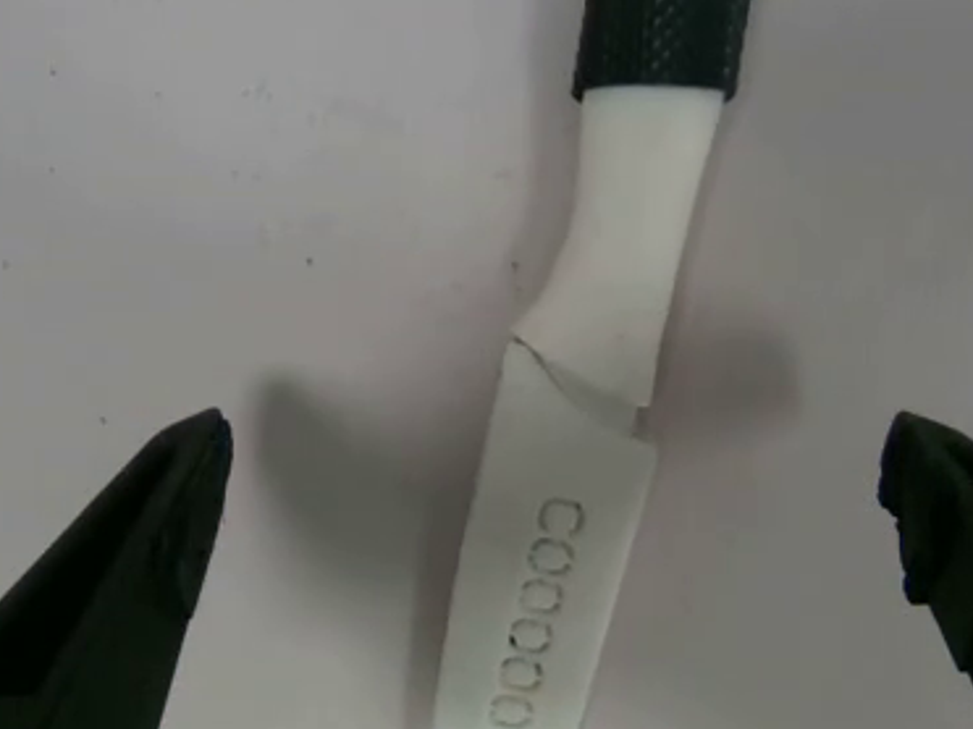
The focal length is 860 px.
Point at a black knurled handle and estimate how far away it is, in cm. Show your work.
Pixel: (662, 40)
Endpoints: (580, 44), (743, 44)
Size in the image = 743 - 580 = 163 px
True size ≈ 2.3 cm
Depth = focal length · true size / size in the image = 860 · 2.3 / 163 = 12.1 cm
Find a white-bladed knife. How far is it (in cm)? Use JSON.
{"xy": [559, 512], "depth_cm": 14.6}
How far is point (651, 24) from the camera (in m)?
0.117
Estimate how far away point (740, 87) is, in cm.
13.0
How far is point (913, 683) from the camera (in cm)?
16.2
